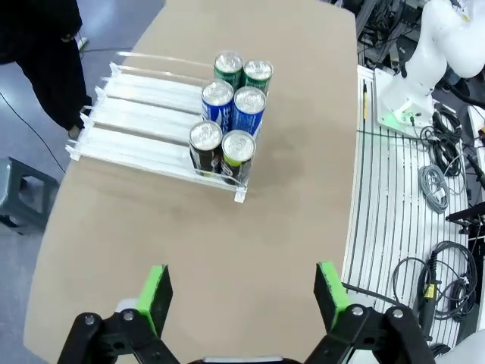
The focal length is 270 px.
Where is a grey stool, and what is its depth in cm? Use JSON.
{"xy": [19, 216], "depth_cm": 101.1}
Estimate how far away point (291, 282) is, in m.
0.473
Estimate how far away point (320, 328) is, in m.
0.448
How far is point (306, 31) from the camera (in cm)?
69.7
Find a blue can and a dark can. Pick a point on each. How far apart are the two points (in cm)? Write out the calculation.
Blue can: at (217, 94), depth ≈ 41.9 cm
Dark can: at (238, 142), depth ≈ 41.4 cm
Difference in the image plane ≈ 8.6 cm
Depth difference = 41.9 − 41.4 = 0.5 cm
Distance = √(difference in the image plane² + depth difference²) = √(8.6² + 0.5²) = 8.6 cm
